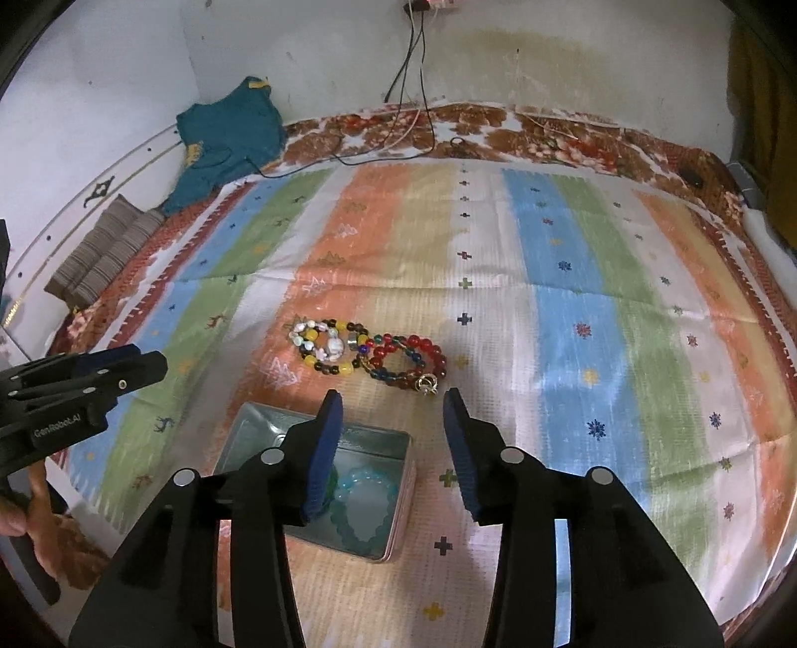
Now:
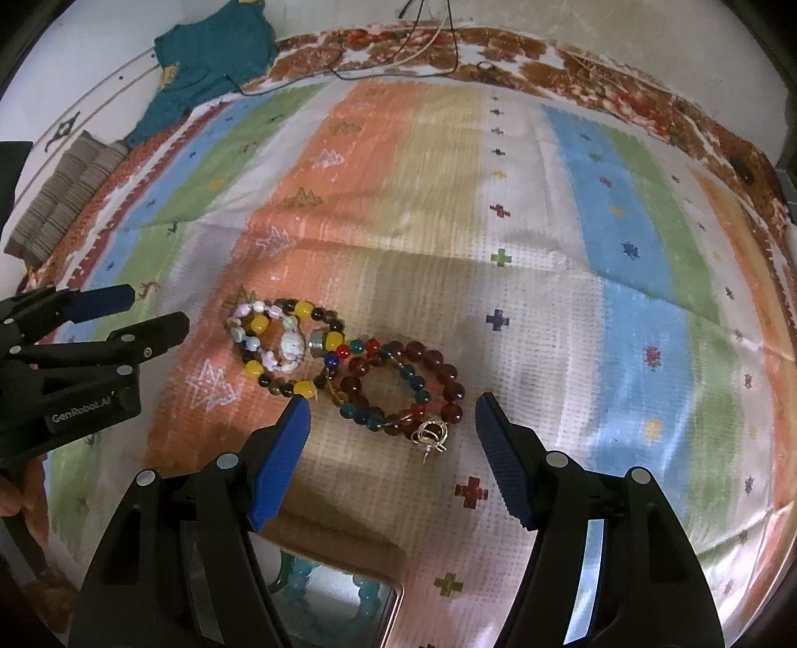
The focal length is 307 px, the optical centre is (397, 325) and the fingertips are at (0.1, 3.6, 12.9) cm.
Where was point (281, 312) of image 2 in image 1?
[327, 326]
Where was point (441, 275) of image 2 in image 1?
[427, 298]
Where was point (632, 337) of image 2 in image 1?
[562, 318]
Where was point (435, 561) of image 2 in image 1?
[438, 465]
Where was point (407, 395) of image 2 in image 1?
[411, 365]
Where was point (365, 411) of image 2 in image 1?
[385, 374]
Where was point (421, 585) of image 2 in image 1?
[431, 483]
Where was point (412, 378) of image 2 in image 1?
[413, 354]
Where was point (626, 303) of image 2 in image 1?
[556, 298]
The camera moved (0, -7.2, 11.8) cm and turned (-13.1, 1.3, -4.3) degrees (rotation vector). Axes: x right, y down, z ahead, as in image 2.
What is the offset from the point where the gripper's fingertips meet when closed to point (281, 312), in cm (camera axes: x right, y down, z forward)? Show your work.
Match in image 1: (327, 326)
Lens distortion: small
Corrected for the turn = (327, 326) rotated by (13.1, -1.3, 4.3) degrees = (320, 249)
Shift in y = 249 - 312 = -63 px
Pixels from centre = 249 - 325 = -76 px
Depth = (focal length * move down - pixels from centre * move ahead) / shift = (307 * (-7.2) - (-76) * 11.8) / (-63) = (-2210.4 - (-896.8)) / (-63) = -1313.6 / (-63) = 20.9 cm
Right of the camera: about -8.3 cm
Down from the camera: about -0.9 cm
Offset = (right, down, depth) - fingertips = (-8.3, -0.9, 20.9) - (0.1, 3.6, 12.9) = (-8.4, -4.5, 8.0) cm
Between the fingers? no
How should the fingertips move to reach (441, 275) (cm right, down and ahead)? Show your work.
Match in image 1: (427, 298)
Lens distortion: small
Corrected for the turn = (427, 298) rotated by (13.1, -1.3, 4.3) degrees = (426, 227)
Shift in y = 227 - 275 = -48 px
Pixels from centre = 227 - 325 = -98 px
Depth = (focal length * move down - pixels from centre * move ahead) / shift = (307 * (-7.2) - (-98) * 11.8) / (-48) = (-2210.4 - (-1156.4)) / (-48) = -1054 / (-48) = 22.0 cm
Right of the camera = (x - centre x) * depth / focal length = (441 - 397) * 22.0 / 307 = 3.2 cm
Down from the camera = (y - centre y) * depth / focal length = (275 - 325) * 22.0 / 307 = -3.6 cm
Offset = (right, down, depth) - fingertips = (3.2, -3.6, 22.0) - (0.1, 3.6, 12.9) = (3.1, -7.2, 9.1) cm
Between the fingers? no
